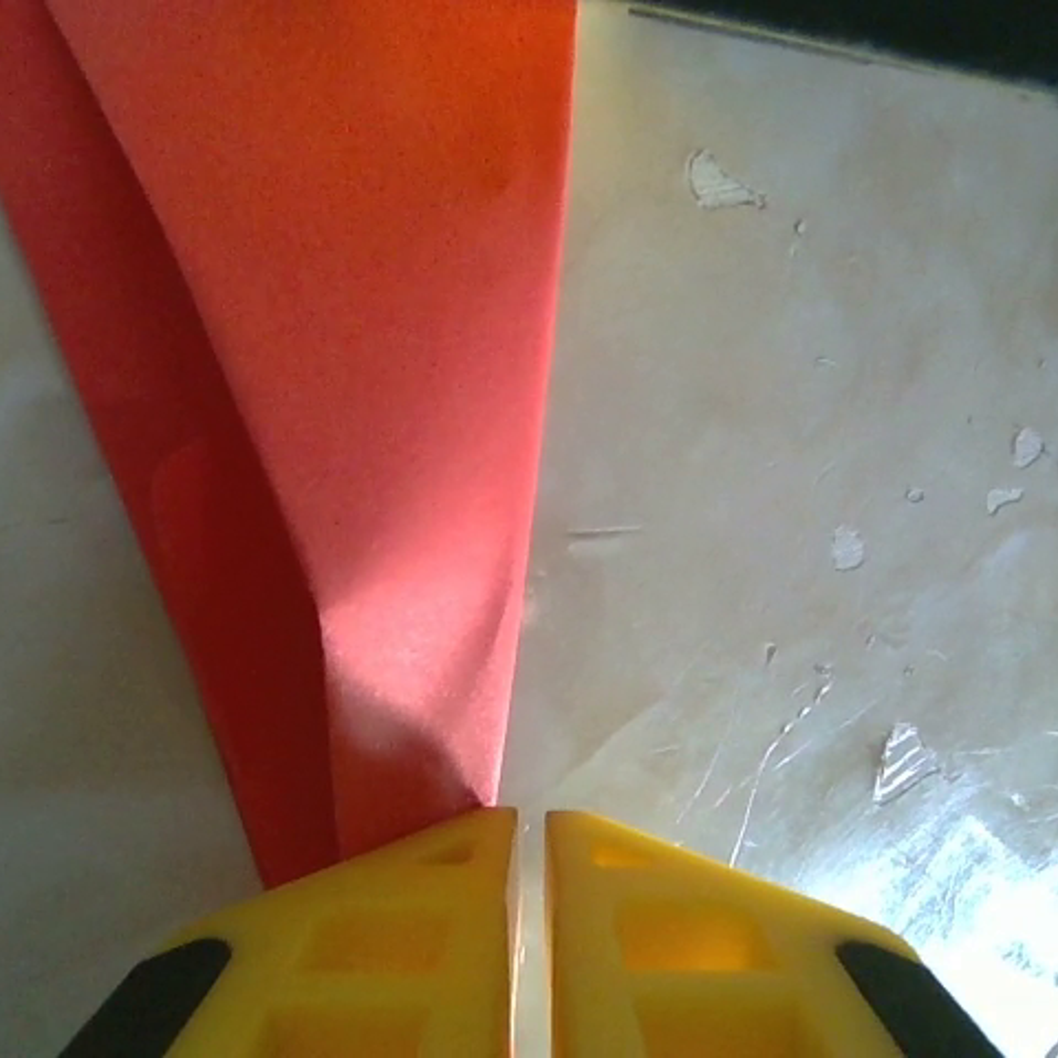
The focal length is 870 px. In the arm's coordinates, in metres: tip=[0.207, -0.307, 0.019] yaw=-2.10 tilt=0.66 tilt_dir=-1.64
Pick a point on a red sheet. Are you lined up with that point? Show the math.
Red sheet: at (285, 208)
Spot straight below the gripper: (499, 828)
Error right in the image ≈ -0.023 m
Error up in the image ≈ 0.064 m
Image right, in the arm's axes = (cos(yaw), sin(yaw)) = (cos(-2.10), sin(-2.10)) = (-0.505, -0.863)
Image up, in the arm's axes = (-sin(yaw), cos(yaw)) = (0.863, -0.505)
Move = error right × image right + error up × image up = -0.023 × (-0.505, -0.863) + 0.064 × (0.863, -0.505) = (0.067, -0.012) m
Goal = tip + move = (0.207, -0.307) + (0.067, -0.012) = (0.274, -0.319) m
Length of the move = √(0.067² + (-0.012)²) = 0.068 m
Lined up (within 0.02 m)? 0.068 ≥ 0.02, so no
